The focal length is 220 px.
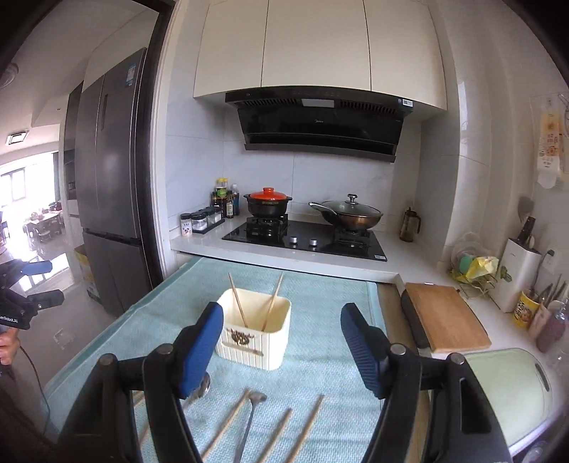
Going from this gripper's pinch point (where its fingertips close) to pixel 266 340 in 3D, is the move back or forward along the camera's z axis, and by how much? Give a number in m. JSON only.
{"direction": "forward", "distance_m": 0.269}

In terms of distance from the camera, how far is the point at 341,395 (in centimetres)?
37.7

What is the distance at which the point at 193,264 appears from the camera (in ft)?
2.914

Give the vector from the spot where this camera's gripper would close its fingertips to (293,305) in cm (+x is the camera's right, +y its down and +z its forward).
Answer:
(3.8, 15.1, 55.2)

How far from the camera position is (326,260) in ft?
2.805

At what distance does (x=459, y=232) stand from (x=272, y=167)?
3.662ft

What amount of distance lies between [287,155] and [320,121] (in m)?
0.331

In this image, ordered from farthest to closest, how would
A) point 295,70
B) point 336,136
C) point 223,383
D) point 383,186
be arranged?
1. point 383,186
2. point 336,136
3. point 295,70
4. point 223,383

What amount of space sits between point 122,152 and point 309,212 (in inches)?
45.61

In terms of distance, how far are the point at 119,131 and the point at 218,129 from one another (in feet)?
2.122

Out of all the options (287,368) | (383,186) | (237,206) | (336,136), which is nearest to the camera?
(287,368)

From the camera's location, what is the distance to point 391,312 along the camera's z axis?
0.635 m

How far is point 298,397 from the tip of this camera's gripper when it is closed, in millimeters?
371

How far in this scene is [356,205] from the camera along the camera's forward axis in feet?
3.314

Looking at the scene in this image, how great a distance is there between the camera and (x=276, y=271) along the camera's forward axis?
2.829 feet

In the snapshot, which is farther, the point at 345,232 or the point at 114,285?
the point at 114,285

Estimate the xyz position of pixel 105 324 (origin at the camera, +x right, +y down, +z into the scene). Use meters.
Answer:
(-1.504, 0.669, 1.324)

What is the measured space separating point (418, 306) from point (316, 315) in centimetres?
31.4

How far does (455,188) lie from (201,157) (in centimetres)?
129.6

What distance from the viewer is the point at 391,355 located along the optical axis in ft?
0.223

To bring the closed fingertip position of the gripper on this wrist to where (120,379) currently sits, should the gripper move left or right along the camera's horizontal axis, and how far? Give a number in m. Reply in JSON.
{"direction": "left", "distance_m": 0.064}

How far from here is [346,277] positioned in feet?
2.698

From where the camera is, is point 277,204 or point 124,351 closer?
point 124,351

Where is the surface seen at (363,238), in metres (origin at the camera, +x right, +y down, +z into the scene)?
(0.396, -0.041, 1.003)

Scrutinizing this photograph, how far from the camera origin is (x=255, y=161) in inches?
52.53

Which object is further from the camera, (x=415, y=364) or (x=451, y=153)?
(x=451, y=153)

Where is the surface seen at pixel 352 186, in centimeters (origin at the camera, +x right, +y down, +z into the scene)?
(43.8, -36.8, 124.9)
